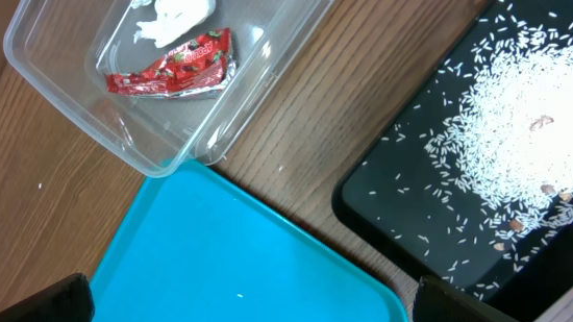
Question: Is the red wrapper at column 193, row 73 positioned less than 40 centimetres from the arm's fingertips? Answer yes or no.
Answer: yes

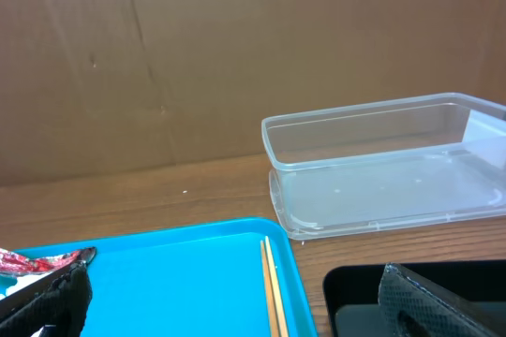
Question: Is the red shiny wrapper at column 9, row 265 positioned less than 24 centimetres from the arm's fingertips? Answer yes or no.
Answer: no

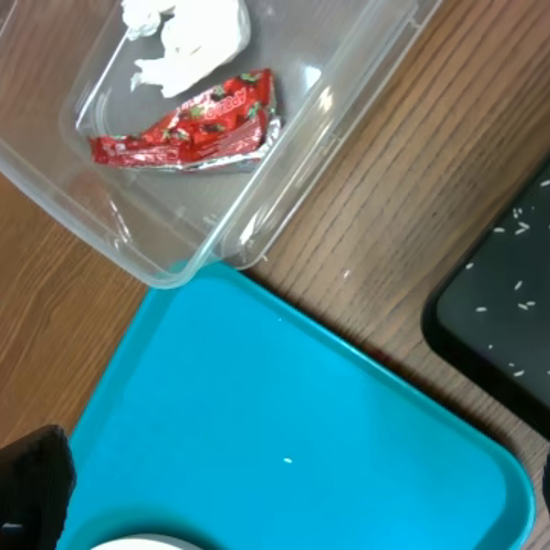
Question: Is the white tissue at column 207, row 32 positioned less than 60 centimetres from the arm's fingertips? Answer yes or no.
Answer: yes

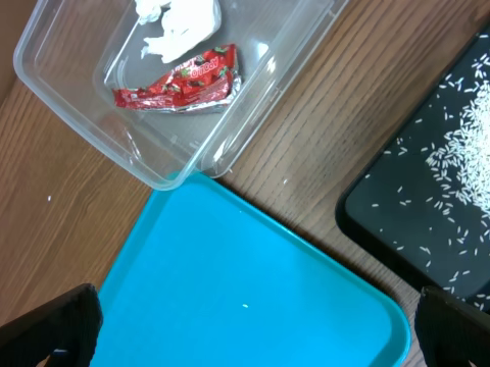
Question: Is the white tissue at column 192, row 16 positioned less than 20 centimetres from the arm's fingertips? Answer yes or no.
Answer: no

